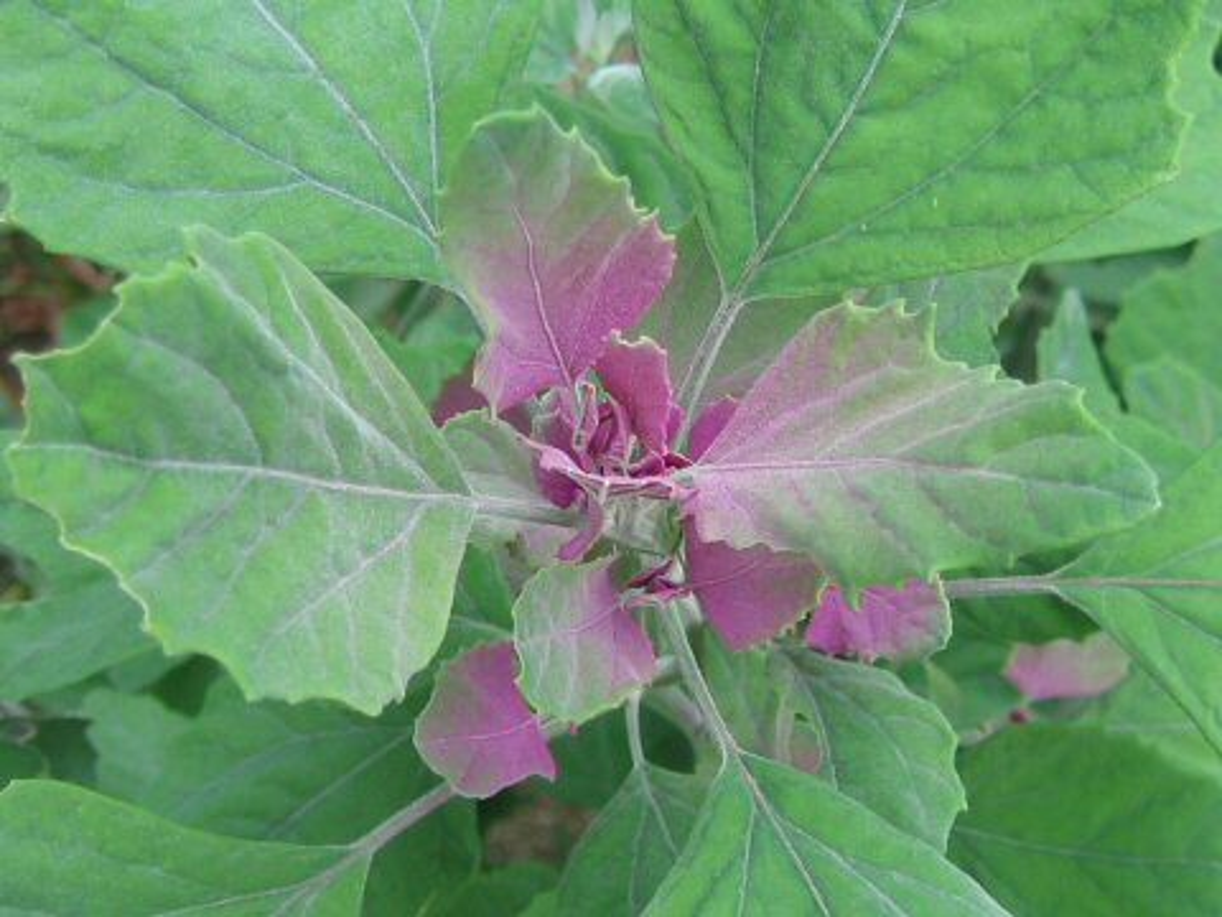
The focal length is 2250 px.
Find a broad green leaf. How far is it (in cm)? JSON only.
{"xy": [255, 477], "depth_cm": 19.7}
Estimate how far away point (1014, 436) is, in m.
0.21
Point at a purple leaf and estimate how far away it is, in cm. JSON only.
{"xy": [905, 457], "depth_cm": 21.8}
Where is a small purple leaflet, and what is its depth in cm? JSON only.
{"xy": [482, 727], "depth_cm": 24.7}
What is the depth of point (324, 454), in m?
0.20
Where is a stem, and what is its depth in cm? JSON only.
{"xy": [698, 683], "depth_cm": 26.0}
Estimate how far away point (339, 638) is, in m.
0.20
